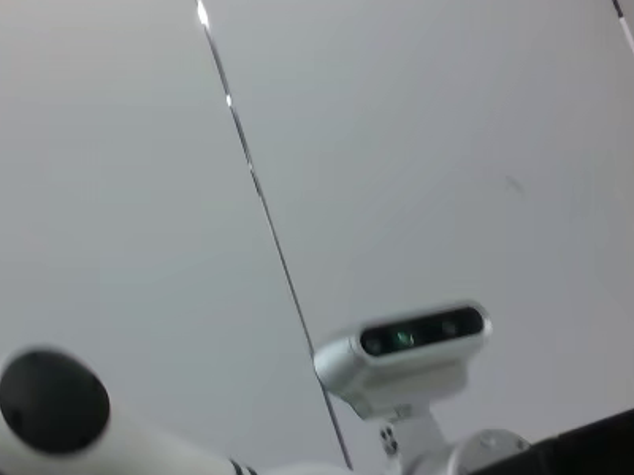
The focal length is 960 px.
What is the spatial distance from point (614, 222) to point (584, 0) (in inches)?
9.30

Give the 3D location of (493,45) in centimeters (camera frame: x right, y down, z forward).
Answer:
(18.0, -19.7, 99.6)

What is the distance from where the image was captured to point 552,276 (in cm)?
95.3

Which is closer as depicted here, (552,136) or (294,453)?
(294,453)

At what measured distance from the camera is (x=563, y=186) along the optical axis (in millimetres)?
974

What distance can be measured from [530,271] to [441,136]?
0.16 m

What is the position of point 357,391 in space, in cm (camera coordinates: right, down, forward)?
(2.3, 8.9, 55.7)

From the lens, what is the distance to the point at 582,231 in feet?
3.17

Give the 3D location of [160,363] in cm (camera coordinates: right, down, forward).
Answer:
(-14.4, 11.7, 88.2)

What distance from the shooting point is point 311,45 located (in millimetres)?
969

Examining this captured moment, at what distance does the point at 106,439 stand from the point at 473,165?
1.836 ft

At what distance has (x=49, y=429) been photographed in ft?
1.59

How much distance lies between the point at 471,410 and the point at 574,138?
295mm

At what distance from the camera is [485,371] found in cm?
92.4

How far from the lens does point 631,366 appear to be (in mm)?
947

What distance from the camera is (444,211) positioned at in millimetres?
951

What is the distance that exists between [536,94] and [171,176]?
14.92 inches

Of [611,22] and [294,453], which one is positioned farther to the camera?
[611,22]

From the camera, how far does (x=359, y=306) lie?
3.016 feet

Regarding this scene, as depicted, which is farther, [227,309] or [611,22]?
[611,22]

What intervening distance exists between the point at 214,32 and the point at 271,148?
0.13 m
